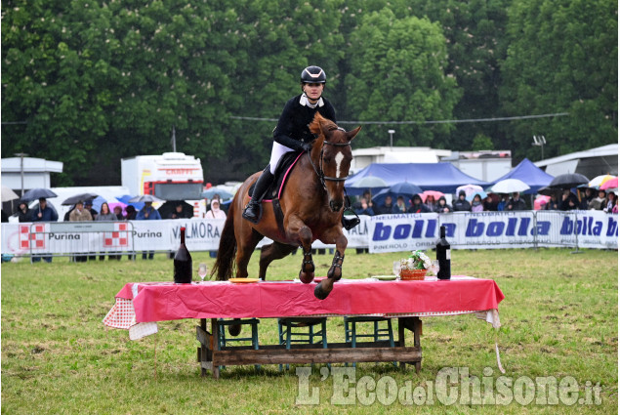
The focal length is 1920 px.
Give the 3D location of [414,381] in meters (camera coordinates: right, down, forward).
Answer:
(0.97, 1.62, 17.91)

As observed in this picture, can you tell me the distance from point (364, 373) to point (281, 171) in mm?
2471

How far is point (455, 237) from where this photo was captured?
2247 inches

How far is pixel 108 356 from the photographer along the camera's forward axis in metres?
21.8

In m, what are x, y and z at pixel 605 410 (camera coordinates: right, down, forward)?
(2.34, 1.61, 15.19)

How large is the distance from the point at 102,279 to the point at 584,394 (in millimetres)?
26256

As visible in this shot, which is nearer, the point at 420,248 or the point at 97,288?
the point at 97,288

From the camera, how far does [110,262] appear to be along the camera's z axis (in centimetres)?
5350

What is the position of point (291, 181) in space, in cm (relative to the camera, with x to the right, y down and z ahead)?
(-18, -26, 1908)

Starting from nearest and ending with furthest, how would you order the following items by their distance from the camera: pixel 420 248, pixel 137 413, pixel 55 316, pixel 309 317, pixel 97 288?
pixel 137 413, pixel 309 317, pixel 55 316, pixel 97 288, pixel 420 248

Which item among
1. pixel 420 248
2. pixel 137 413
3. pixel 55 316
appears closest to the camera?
pixel 137 413

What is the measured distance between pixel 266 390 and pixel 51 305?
15.2 meters

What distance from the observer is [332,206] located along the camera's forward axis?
17609 mm

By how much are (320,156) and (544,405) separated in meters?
3.74

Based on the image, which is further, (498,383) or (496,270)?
(496,270)

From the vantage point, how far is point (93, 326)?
26687mm

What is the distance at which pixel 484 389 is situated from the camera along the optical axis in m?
17.1

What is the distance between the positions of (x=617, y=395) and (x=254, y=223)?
17.2ft

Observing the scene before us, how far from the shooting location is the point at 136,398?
1678 cm

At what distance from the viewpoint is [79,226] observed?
53312mm

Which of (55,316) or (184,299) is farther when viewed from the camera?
(55,316)

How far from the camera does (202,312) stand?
17984 millimetres

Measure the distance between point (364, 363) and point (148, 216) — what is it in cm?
3693
